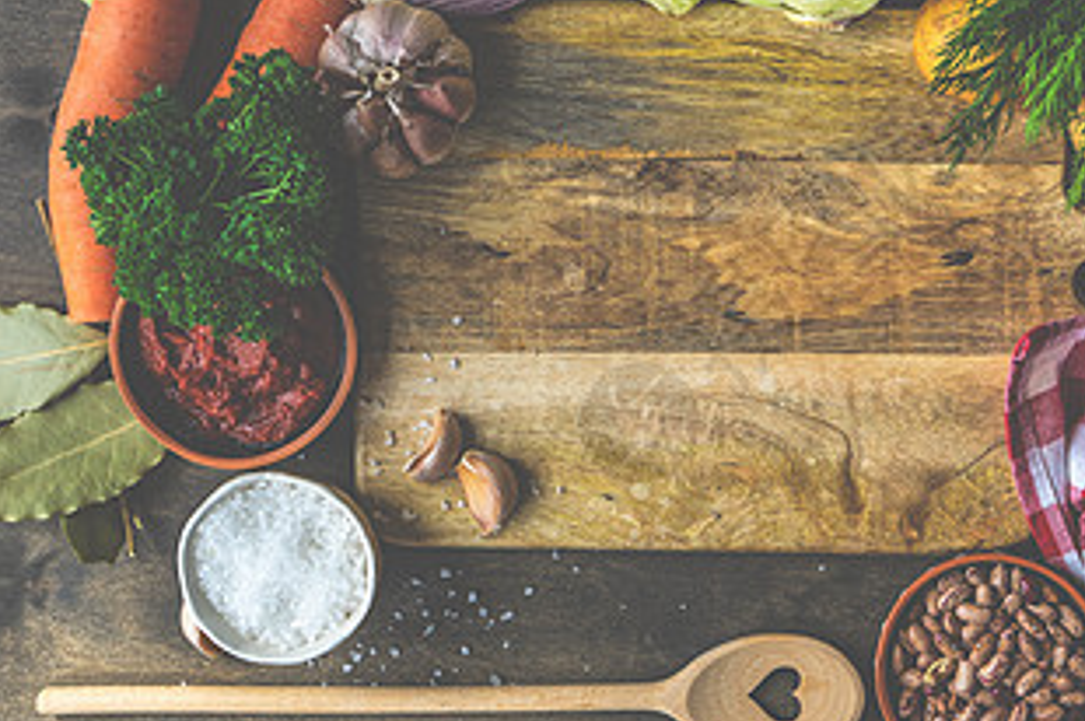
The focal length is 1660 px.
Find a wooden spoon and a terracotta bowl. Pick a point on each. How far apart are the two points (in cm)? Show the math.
Wooden spoon: at (673, 698), depth ≈ 62.1 cm
Terracotta bowl: at (225, 453), depth ≈ 59.6 cm
Difference in the image plane ≈ 18.5 cm
Depth difference = 62.1 - 59.6 = 2.5 cm
Total distance = √(difference in the image plane² + depth difference²) = √(18.5² + 2.5²) = 18.7 cm
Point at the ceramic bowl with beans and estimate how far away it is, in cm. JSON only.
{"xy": [992, 670], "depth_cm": 59.7}
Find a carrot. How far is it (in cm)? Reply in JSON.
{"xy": [110, 85], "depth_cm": 61.2}
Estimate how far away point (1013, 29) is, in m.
0.55
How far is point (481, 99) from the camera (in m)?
0.60
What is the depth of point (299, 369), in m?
0.58
